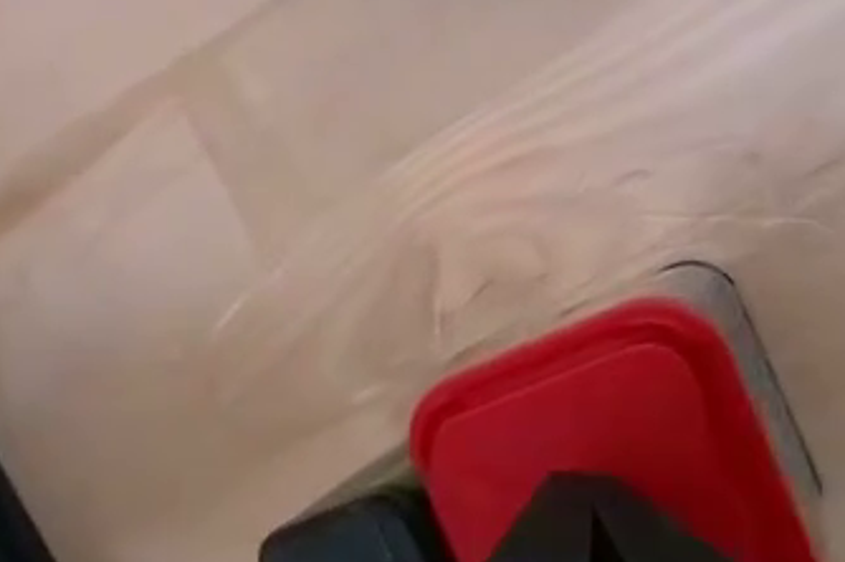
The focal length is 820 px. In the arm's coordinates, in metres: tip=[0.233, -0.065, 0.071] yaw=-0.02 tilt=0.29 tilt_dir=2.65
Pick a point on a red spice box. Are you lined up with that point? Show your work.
Red spice box: at (631, 467)
Where the gripper would land: (637, 379)
Offset right in the picture ≈ 0.008 m
Offset up in the picture ≈ 0.007 m (measured parallel to the ground, though from here the point appears below the landing spot)
Picture right, in the arm's axes = (cos(yaw), sin(yaw)) = (cos(-0.02), sin(-0.02)) = (1.000, -0.020)
Picture up, in the arm's axes = (-sin(yaw), cos(yaw)) = (0.020, 1.000)
Move = offset right · picture right + offset up · picture up = 0.008 · (1.000, -0.020) + 0.007 · (0.020, 1.000) = (0.008, 0.007) m
New position = tip + move = (0.233, -0.065) + (0.008, 0.007) = (0.241, -0.058) m
Distance to move = √(0.008² + 0.007²) = 0.011 m
Lined up (within 0.02 m)? 0.011 < 0.02, so yes
